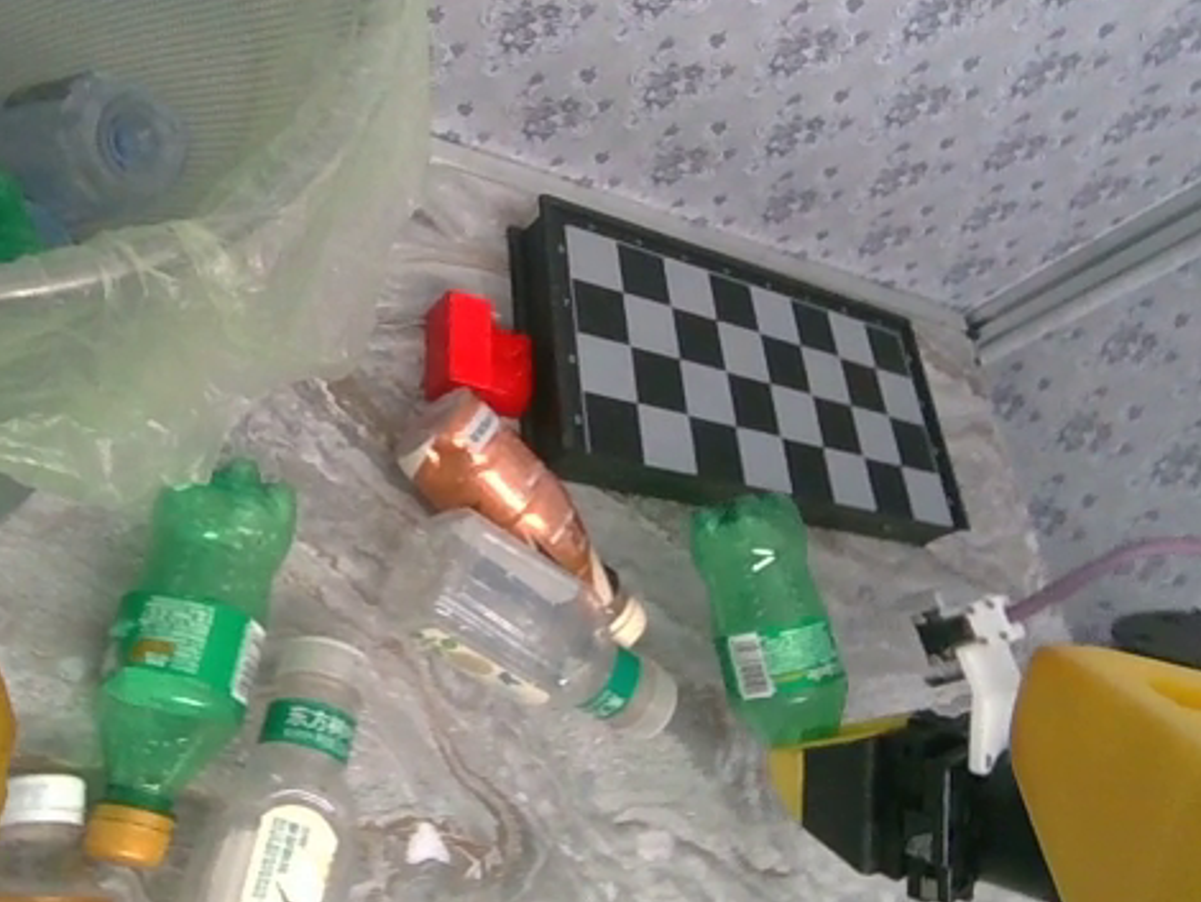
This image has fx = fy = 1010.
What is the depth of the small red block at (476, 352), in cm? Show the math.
Actual size ≈ 6.9 cm
Edges: (422, 339), (534, 366)
Size in the image = sqrt((534 - 422)^2 + (366 - 339)^2) = 115 px
Distance from the camera = focal length * actual size / size in the image = 1010 * 6.9 / 115 = 60.6 cm
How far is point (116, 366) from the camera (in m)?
0.222
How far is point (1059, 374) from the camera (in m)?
0.931
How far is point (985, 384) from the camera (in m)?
0.918
